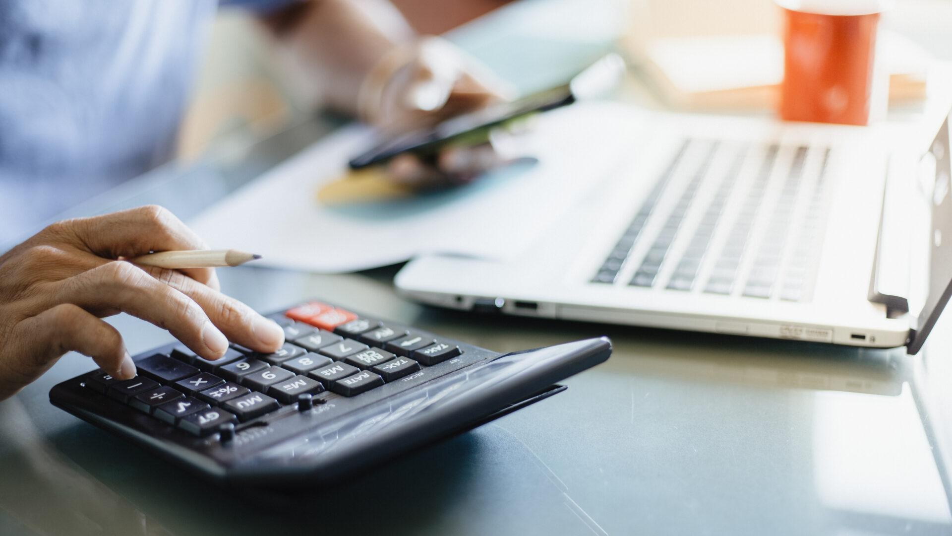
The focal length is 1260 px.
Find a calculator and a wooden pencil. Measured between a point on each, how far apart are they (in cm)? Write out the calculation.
Calculator: pixel (316, 396), depth ≈ 45.2 cm
Wooden pencil: pixel (194, 258), depth ≈ 49.6 cm
Gap in the image plane ≈ 7.3 cm
Depth gap = 49.6 - 45.2 = 4.4 cm
Distance = sqrt(gap in the image plane^2 + depth gap^2) = sqrt(7.3^2 + 4.4^2) = 8.5 cm
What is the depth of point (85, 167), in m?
0.82
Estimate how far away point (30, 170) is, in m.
0.77
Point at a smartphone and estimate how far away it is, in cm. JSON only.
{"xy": [464, 128], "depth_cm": 71.0}
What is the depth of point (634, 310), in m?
0.53
